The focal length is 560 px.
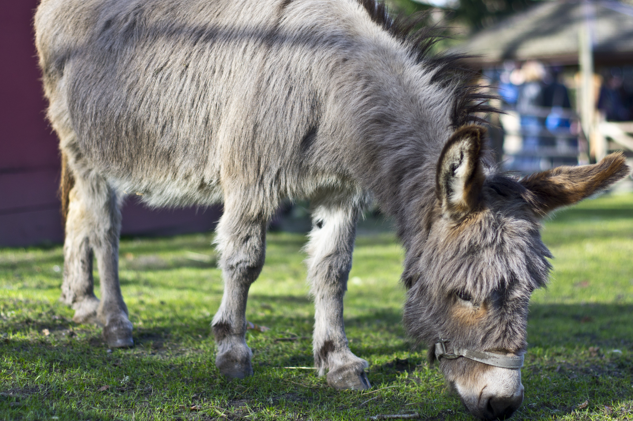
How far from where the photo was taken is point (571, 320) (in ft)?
15.1

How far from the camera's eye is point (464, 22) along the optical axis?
15.4 meters

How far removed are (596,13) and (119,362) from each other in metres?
15.8

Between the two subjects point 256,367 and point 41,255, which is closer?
point 256,367

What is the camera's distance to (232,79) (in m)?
3.14

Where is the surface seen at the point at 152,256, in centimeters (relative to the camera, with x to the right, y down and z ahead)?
(-193, 54, 663)

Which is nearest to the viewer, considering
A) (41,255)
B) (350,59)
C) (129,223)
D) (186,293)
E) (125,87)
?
(350,59)

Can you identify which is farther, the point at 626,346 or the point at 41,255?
the point at 41,255

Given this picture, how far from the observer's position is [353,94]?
286cm

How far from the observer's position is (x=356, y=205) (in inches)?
132

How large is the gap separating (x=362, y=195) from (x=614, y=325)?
253cm

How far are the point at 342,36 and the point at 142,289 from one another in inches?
125

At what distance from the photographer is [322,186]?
3.12m

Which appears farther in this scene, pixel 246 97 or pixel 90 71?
pixel 90 71

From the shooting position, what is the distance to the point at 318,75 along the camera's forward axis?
296 centimetres

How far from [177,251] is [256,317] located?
294cm

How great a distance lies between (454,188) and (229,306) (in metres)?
1.47

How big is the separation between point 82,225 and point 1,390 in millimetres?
1636

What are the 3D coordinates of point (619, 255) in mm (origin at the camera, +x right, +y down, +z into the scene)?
(3829, 567, 7029)

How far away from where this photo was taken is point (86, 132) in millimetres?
3740

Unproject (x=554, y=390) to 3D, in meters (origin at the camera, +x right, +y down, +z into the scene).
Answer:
(1.33, 1.01, 3.12)

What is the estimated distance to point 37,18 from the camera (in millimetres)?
4192

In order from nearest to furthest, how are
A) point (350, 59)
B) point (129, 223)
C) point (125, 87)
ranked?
point (350, 59) → point (125, 87) → point (129, 223)
